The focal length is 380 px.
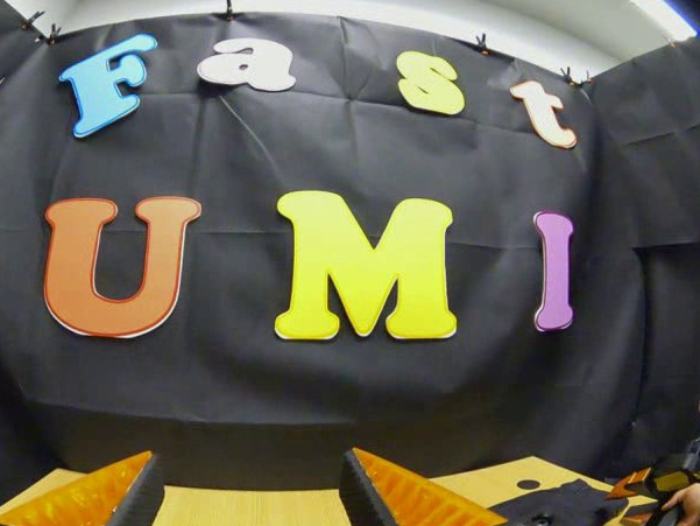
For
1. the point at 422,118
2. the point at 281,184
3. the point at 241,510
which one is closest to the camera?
the point at 241,510

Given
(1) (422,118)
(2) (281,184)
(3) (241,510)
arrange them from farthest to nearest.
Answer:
(1) (422,118) → (2) (281,184) → (3) (241,510)

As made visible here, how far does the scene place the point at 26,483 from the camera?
398mm

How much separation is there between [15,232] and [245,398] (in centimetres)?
57.4

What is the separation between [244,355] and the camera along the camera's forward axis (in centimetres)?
56.1

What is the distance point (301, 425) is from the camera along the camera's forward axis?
0.56 meters

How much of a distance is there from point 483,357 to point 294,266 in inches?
15.91

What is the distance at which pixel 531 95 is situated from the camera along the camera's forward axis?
81.9 cm

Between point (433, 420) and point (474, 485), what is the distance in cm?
19.1

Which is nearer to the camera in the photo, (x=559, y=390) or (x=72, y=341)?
(x=72, y=341)

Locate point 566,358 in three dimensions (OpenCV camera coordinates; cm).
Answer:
(51.1, 22.0, 72.8)

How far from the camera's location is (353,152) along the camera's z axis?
70.7cm

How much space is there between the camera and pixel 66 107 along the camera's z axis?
0.62 meters

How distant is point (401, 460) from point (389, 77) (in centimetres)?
92.1

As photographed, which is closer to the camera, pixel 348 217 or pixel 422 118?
pixel 348 217

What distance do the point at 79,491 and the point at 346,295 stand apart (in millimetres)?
564

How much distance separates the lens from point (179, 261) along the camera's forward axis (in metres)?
0.58

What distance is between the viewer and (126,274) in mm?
551

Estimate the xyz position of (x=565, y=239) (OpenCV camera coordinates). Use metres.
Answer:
(0.495, -0.074, 0.747)

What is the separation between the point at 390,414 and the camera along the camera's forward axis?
604mm

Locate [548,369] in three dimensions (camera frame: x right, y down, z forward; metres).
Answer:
(0.454, 0.241, 0.716)

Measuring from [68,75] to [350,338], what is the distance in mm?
982

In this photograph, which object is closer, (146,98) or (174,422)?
(174,422)
